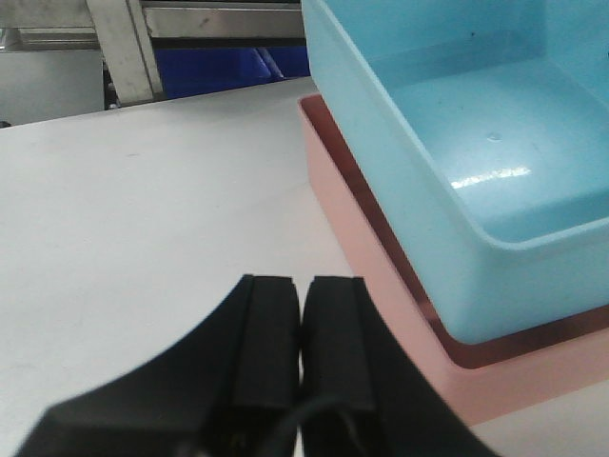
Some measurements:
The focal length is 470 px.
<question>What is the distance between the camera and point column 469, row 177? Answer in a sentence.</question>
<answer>Along the camera's viewing axis, point column 469, row 177 is 33.6 cm out.</answer>
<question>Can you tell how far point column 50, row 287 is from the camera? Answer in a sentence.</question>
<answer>Looking through the camera, point column 50, row 287 is about 40.0 cm away.</answer>
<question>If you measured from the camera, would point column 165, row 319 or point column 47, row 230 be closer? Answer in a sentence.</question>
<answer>Of point column 165, row 319 and point column 47, row 230, the lower depth value goes to point column 165, row 319.</answer>
